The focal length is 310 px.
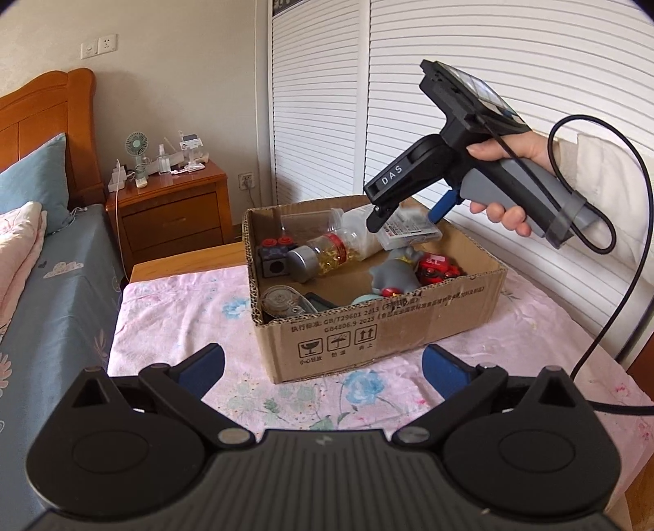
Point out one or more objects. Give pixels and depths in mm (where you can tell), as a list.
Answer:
- bed (41,286)
- cardboard box (368,335): 255 mm
- grey toy (397,274): 309 mm
- wooden nightstand (168,213): 1001 mm
- tape dispenser (282,302): 300 mm
- red toy car (437,270): 334 mm

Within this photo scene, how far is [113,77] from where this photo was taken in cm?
86.8

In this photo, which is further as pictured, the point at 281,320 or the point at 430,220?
the point at 430,220

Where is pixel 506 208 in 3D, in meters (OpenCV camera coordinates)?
(0.156, -0.056, 0.221)

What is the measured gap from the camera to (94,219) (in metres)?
0.81

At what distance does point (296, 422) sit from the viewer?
23.1 cm

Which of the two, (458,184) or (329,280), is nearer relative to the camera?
(458,184)

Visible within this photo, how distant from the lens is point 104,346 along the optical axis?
56.2 centimetres

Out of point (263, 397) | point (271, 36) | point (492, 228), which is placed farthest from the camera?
point (271, 36)

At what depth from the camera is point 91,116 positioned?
816 mm

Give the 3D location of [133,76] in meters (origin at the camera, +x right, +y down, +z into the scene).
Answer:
(-0.830, -0.867, 0.924)

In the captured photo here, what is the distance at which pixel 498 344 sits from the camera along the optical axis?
0.29 metres

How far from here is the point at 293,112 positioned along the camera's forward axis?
1157 millimetres

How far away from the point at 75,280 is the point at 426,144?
0.75 m

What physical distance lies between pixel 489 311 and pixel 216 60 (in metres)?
1.48

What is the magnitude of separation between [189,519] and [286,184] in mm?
1476

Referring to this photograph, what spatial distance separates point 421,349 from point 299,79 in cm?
113.8

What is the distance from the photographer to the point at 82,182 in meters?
0.88
